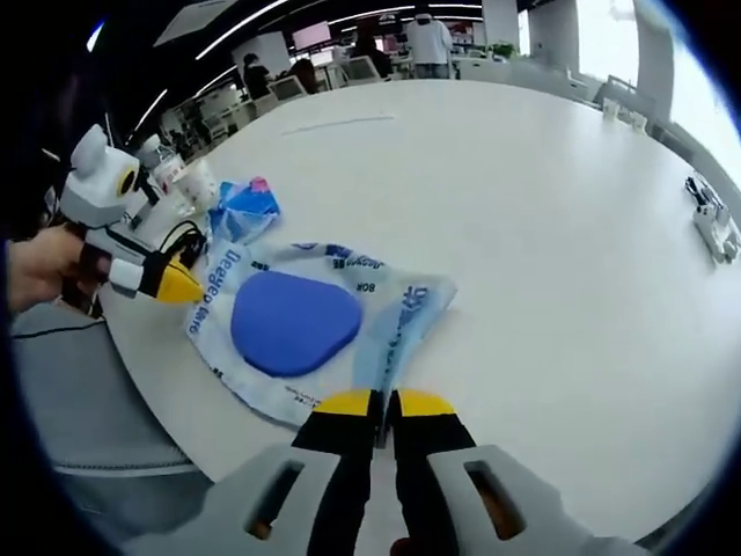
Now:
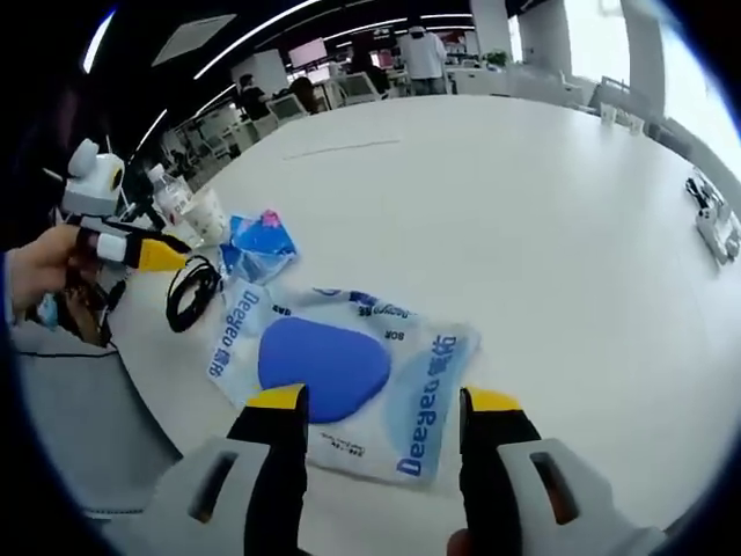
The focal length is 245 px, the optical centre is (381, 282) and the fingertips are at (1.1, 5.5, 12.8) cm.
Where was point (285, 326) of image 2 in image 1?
[260, 280]
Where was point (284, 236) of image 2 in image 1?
[270, 200]
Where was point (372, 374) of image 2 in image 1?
[342, 327]
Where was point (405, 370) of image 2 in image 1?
[376, 322]
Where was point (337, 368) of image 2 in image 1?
[306, 320]
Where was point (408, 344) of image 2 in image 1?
[379, 296]
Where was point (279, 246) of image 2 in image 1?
[264, 208]
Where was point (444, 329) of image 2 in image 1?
[415, 280]
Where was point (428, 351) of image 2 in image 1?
[399, 303]
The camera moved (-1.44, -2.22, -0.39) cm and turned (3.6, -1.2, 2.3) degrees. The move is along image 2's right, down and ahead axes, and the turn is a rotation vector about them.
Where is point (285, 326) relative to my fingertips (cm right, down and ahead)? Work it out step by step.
Same point in image 1: (260, 280)
Lens distortion: too large to triangulate
Depth by eye ≈ 18.9 cm
Right of the camera ≈ -8.0 cm
Down from the camera ≈ 3.6 cm
From the fingertips = (right, down, depth) − fingertips = (-8.0, 3.6, 18.9) − (1.1, 5.5, 12.8) = (-9.1, -1.9, 6.1) cm
Between the fingers? no
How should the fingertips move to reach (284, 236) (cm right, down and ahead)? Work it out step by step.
Same point in image 1: (270, 200)
Lens distortion: too large to triangulate
Depth by eye ≈ 27.8 cm
Right of the camera ≈ -11.9 cm
Down from the camera ≈ -5.5 cm
From the fingertips = (right, down, depth) − fingertips = (-11.9, -5.5, 27.8) − (1.1, 5.5, 12.8) = (-13.0, -11.0, 15.0) cm
Between the fingers? no
